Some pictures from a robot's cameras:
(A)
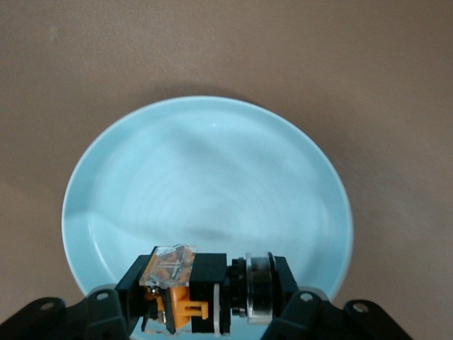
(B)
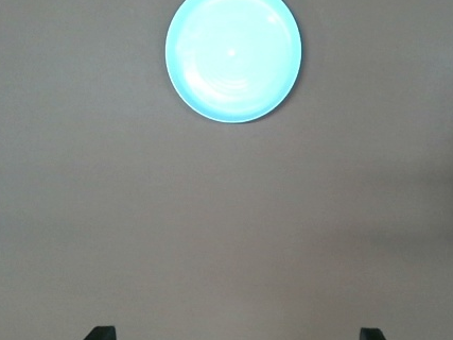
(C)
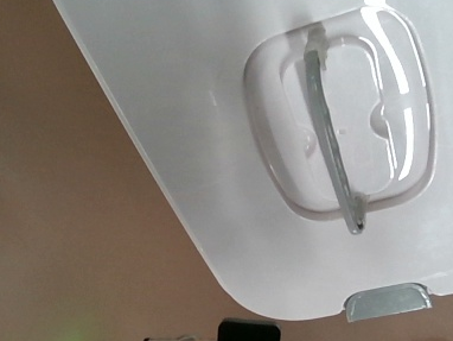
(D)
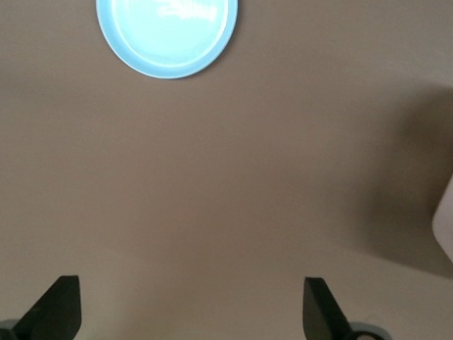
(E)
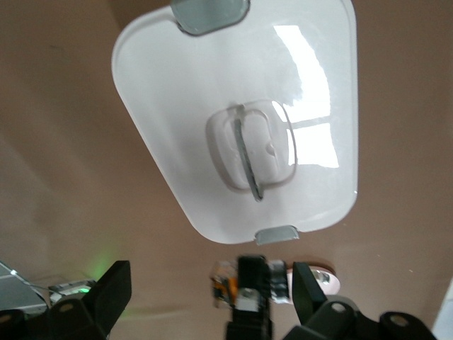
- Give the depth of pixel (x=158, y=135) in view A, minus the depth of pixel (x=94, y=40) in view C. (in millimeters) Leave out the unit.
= -72
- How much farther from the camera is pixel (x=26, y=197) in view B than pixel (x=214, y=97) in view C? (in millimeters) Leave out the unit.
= 411
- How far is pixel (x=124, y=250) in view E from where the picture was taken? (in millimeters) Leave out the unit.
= 698
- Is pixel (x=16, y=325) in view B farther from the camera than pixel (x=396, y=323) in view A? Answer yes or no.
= Yes.
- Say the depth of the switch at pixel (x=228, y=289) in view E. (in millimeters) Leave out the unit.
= 336
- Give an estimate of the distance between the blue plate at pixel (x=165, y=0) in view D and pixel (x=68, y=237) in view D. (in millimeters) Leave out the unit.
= 400
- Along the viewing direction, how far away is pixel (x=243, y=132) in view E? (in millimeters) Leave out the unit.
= 307
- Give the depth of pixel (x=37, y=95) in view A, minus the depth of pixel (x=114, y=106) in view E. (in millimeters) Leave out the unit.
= -281
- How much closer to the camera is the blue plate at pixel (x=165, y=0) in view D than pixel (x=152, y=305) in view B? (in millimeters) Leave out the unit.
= 162
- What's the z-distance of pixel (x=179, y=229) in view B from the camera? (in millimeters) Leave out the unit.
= 628
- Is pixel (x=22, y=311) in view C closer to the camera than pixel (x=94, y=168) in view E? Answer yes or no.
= No.
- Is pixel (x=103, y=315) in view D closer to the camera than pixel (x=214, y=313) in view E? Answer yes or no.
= Yes.
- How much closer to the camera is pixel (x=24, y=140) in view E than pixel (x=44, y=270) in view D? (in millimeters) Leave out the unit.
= 143
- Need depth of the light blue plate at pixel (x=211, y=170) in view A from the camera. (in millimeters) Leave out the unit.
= 180
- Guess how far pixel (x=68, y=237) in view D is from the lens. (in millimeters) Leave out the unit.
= 617
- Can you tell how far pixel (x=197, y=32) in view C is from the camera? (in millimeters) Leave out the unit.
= 234
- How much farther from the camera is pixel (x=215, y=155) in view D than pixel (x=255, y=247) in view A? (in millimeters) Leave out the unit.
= 357
